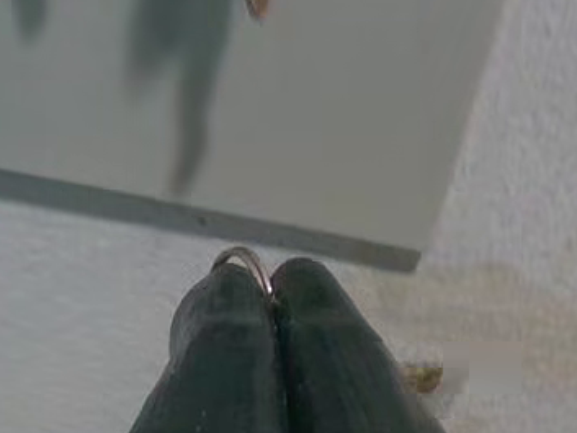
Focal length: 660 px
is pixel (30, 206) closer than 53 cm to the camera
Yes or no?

yes

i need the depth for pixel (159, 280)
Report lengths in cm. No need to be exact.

Estimated at 23 cm.

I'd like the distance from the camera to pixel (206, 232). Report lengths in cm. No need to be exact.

I'd estimate 22 cm.

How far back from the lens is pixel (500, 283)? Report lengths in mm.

Around 217 mm.

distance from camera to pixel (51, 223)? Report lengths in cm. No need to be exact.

Roughly 23 cm from the viewpoint.

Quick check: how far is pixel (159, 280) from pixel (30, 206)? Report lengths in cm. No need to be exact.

Roughly 5 cm in a straight line.

